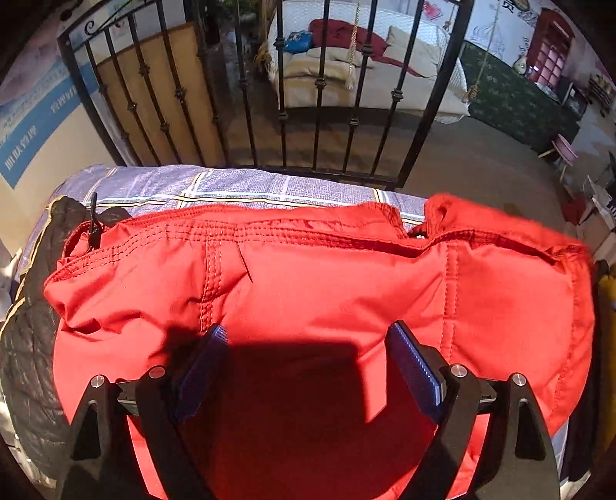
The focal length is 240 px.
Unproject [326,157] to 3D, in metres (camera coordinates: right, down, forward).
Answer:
(0.084, -0.462, 1.011)

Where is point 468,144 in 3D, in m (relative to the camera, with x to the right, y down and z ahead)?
(1.091, -0.780, 1.191)

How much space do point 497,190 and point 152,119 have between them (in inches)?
67.55

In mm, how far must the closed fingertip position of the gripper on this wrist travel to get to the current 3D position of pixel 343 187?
274

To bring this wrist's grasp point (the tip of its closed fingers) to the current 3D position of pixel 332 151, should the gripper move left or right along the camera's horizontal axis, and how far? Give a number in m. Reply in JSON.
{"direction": "right", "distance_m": 0.116}

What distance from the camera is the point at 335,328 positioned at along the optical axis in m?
0.14

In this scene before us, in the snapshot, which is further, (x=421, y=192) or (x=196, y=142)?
(x=421, y=192)

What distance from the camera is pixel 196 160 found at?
0.78 metres

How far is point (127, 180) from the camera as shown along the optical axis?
0.34 metres

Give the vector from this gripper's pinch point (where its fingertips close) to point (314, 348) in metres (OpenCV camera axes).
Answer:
(0.004, 0.020, 0.005)

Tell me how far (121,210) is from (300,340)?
0.37 metres

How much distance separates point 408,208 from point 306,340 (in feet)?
0.96

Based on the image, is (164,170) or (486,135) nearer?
(164,170)

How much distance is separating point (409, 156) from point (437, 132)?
82.8cm

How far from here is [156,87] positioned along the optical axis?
48.1 cm

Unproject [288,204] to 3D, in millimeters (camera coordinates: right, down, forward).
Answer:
(-27, -74, 317)

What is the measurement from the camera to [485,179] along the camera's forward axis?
1.04 m

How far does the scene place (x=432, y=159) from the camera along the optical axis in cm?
105.6

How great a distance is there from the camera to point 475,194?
3.194 ft

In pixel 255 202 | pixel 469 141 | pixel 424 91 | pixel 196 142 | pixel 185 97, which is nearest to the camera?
pixel 255 202

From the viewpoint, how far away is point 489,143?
1254 mm

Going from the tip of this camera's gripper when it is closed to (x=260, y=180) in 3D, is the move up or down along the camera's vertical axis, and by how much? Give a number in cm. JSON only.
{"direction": "up", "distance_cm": 15.4}

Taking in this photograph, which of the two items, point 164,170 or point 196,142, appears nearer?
point 164,170

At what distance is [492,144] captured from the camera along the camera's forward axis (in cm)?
126.2

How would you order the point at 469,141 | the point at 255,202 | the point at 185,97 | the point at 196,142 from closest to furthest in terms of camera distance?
the point at 255,202, the point at 185,97, the point at 196,142, the point at 469,141

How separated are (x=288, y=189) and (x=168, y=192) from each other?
200 millimetres

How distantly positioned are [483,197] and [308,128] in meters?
1.00
